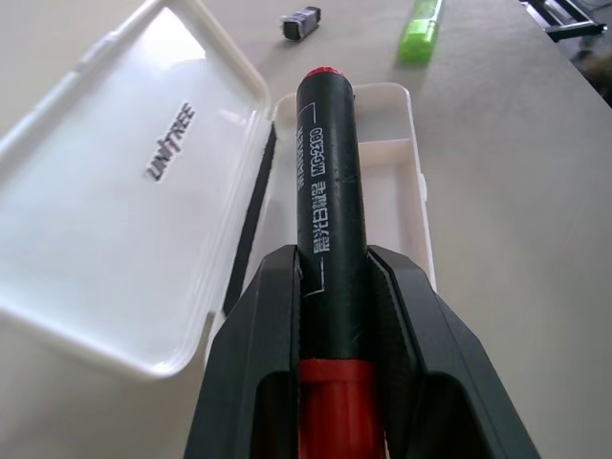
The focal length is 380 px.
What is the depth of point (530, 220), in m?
0.176
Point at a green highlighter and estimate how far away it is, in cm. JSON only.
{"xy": [417, 43], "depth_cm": 27.6}
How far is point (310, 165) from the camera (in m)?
0.107
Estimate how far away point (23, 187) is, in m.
0.116
